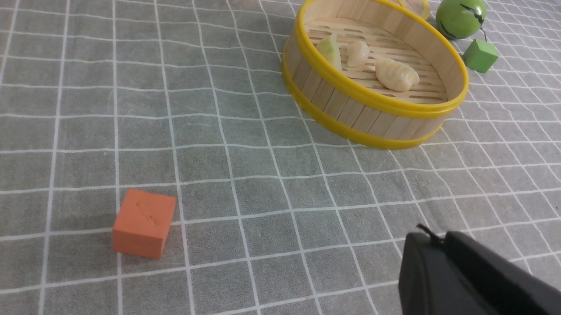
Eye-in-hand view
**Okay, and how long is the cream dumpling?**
Approximately 5.7 centimetres.

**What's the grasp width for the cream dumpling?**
Approximately 3.6 centimetres.

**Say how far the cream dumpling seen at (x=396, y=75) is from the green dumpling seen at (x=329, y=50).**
Approximately 8.8 centimetres.

